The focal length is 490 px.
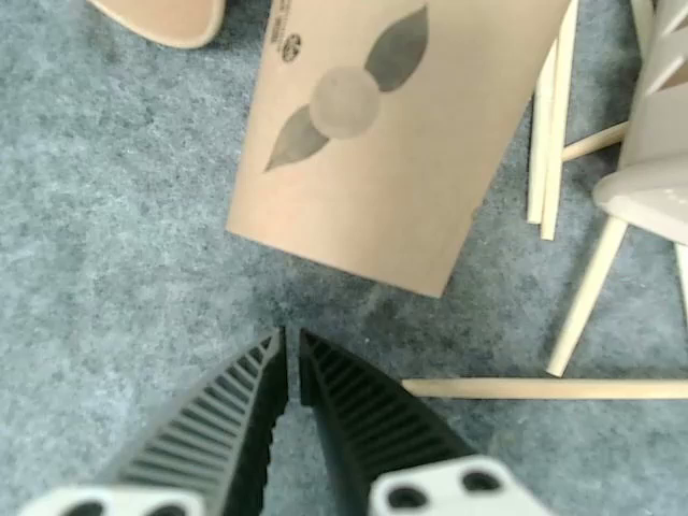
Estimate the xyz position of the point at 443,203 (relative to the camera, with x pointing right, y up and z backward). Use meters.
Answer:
(0.018, 0.008, -0.078)

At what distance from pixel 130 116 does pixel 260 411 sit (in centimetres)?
7.9

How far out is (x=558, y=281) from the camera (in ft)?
0.423

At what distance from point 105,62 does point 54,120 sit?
1.9cm

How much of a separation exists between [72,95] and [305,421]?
0.327 ft

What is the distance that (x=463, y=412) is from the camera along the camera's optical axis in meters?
0.126

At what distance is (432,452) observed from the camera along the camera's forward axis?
8.0 cm

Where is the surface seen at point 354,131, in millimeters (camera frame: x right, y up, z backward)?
(4, 19, -76)

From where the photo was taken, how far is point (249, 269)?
0.401 feet

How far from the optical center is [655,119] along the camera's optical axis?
0.103m

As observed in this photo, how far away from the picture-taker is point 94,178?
121mm

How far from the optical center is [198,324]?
121mm

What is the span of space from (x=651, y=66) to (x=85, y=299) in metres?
0.141

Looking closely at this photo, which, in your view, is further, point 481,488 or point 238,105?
point 238,105

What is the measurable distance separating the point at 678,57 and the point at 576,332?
2.59 inches

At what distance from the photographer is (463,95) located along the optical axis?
7.5 cm

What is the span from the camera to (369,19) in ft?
0.242

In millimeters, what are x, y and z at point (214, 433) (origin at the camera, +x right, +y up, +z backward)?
(-20, -32, -85)

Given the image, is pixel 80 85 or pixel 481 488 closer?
pixel 481 488

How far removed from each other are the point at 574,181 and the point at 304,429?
0.095 meters
